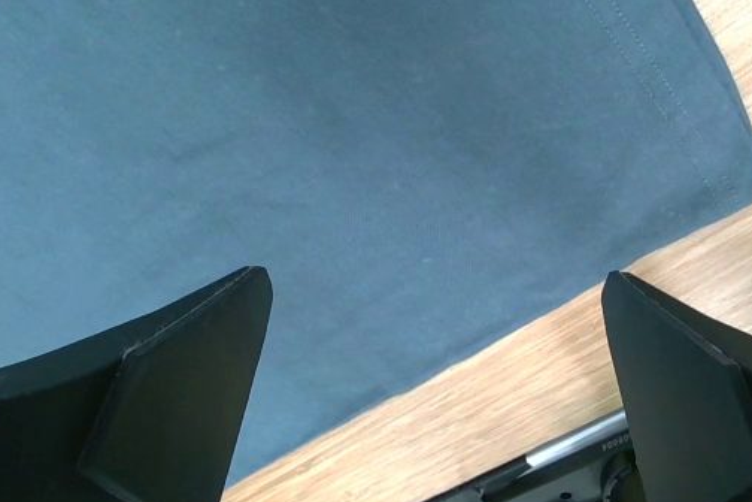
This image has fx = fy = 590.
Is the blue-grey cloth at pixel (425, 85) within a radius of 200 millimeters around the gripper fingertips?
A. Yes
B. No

A.

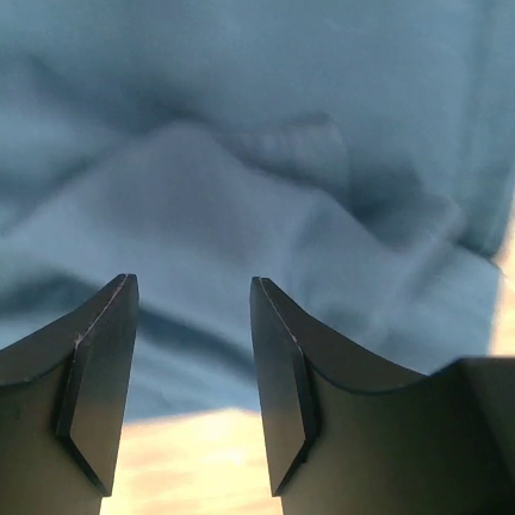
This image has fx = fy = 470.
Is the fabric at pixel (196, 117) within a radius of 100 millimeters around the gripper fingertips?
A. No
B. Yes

B.

